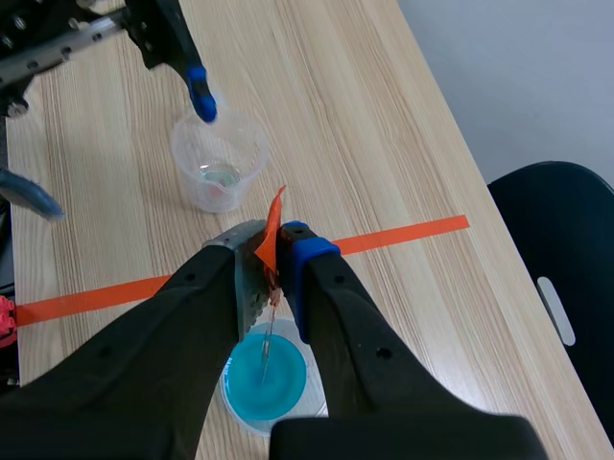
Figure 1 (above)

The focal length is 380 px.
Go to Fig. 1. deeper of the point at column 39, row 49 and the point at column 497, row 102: the point at column 497, row 102
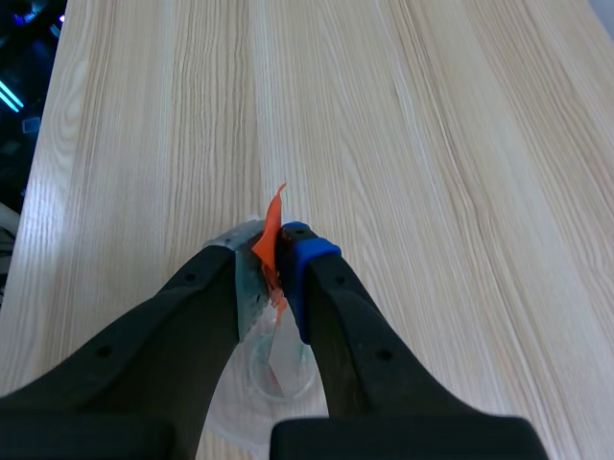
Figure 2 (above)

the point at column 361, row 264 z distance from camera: 30.5 cm
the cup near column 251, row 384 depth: 26.4 cm
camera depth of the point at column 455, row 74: 38.9 cm
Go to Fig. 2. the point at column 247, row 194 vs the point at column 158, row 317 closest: the point at column 158, row 317
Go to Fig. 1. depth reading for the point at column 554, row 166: 55.8 cm
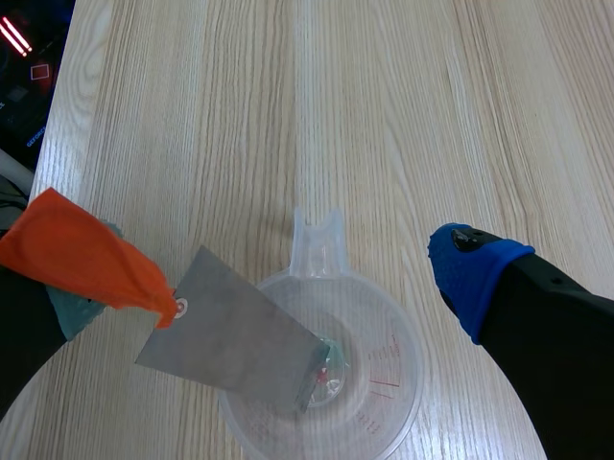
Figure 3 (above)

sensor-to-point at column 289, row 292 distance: 20.3 cm
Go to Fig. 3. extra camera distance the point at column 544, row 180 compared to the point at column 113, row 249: 22.7 cm
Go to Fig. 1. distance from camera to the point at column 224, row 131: 46.2 cm
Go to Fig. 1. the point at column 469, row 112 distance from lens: 102.4 cm
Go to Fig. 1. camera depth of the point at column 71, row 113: 43.5 cm
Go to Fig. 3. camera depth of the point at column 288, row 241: 28.4 cm
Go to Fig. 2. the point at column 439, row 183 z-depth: 33.7 cm
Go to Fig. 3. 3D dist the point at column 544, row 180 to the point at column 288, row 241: 22.1 cm
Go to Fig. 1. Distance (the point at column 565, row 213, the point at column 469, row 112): 55.6 cm
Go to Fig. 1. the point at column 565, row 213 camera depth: 55.6 cm
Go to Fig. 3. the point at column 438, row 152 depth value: 31.7 cm
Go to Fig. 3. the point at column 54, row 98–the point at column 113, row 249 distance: 30.5 cm
